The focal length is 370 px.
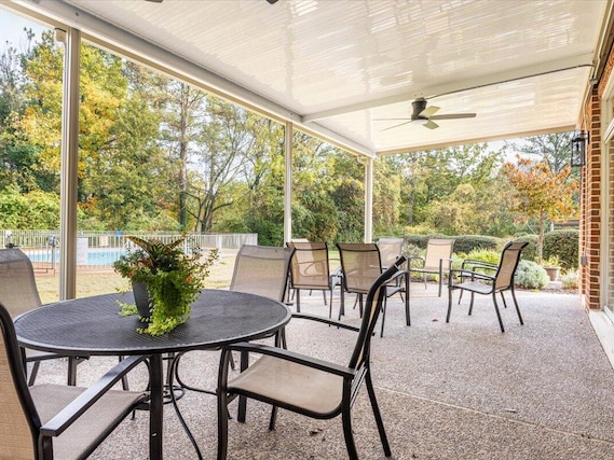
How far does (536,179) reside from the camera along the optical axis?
876 cm

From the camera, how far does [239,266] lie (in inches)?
115

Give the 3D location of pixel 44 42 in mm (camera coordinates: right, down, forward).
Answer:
(-2479, -1774, 3447)

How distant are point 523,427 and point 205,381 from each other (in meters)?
2.03

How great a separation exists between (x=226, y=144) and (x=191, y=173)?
149cm

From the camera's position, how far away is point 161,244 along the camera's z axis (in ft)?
5.89

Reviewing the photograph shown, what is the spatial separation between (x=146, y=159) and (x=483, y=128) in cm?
636

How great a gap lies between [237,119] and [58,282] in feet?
18.7

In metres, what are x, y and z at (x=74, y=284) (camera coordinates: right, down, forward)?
(-2.07, 0.49, 3.26)

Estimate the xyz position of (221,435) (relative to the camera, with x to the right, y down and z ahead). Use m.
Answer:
(-0.36, 0.86, 1.55)

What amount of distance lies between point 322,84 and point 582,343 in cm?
426

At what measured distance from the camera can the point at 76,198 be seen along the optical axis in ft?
10.8

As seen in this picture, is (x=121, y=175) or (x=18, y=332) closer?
(x=18, y=332)

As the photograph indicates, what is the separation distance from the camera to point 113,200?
485cm

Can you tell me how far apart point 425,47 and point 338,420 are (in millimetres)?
3857

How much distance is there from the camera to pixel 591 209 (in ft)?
15.8

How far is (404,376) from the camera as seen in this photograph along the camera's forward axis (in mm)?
2905

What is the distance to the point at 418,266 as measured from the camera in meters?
8.73

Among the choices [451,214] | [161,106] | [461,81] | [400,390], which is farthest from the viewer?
[451,214]

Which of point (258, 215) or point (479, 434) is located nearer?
point (479, 434)

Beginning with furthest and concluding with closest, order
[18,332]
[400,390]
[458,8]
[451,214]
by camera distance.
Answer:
[451,214]
[458,8]
[400,390]
[18,332]

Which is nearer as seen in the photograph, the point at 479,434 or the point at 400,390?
the point at 479,434

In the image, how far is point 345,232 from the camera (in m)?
12.8
